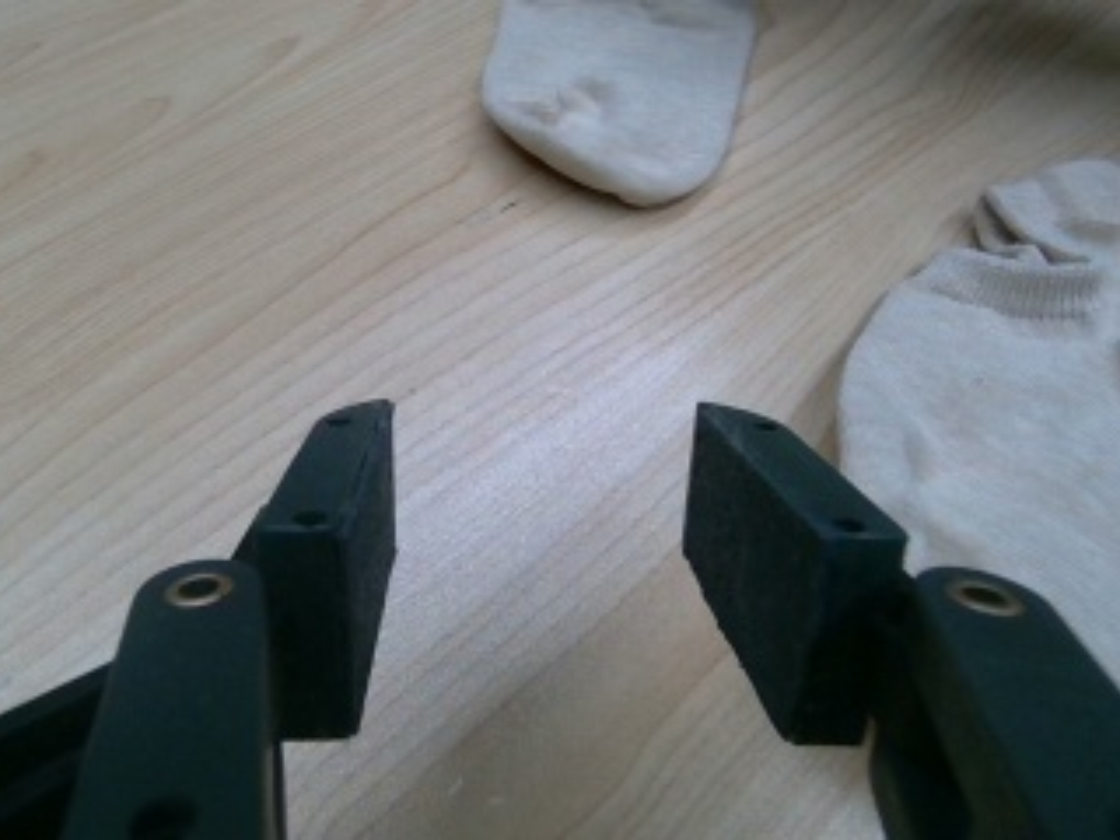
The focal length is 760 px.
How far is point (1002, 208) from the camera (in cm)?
19.5
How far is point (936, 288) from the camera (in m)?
0.183
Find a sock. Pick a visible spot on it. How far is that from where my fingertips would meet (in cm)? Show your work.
Where the fingertips would meet: at (534, 471), depth ≈ 11.4 cm
Sock: at (614, 75), depth ≈ 24.1 cm
Forward = object depth - fingertip depth = 24.1 - 11.4 = 12.7 cm
Right of the fingertips ≈ 3.6 cm
Down from the fingertips ≈ -11.8 cm
Straight-line distance = √(forward² + right² + down²) = √(12.7² + 3.6² + (-11.8)²) = 17.7 cm
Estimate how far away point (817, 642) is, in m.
0.073
